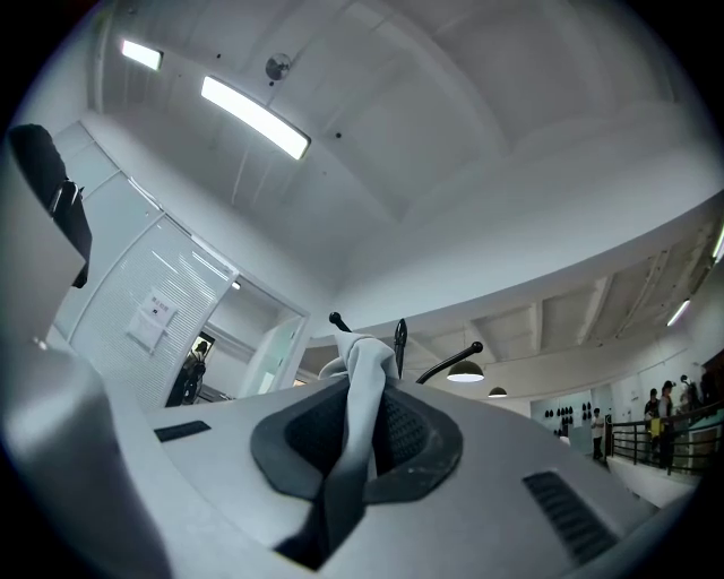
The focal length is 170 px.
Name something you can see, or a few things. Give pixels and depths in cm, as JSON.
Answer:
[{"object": "light grey garment", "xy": [364, 379], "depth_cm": 8.8}]

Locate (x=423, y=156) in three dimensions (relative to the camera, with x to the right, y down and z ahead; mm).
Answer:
(653, -1427, 1493)

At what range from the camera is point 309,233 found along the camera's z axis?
7.807ft

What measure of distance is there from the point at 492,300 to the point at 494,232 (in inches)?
20.49

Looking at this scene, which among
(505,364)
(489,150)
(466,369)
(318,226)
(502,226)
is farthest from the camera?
(505,364)

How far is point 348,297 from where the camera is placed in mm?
1949

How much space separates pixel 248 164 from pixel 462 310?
2.82 meters

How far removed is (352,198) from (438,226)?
1.16 metres

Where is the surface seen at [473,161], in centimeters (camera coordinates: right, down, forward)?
(116.9, -136.1, 135.5)

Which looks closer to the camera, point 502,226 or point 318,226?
point 502,226

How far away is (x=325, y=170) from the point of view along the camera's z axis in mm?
1785

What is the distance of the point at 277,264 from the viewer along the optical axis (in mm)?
1914

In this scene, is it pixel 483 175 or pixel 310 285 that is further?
pixel 310 285

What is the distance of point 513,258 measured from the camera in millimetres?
751

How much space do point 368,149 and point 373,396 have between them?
219.6 centimetres

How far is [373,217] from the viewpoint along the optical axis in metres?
2.15

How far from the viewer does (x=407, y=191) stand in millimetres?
1845

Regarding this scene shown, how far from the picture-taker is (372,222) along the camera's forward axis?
7.242 feet
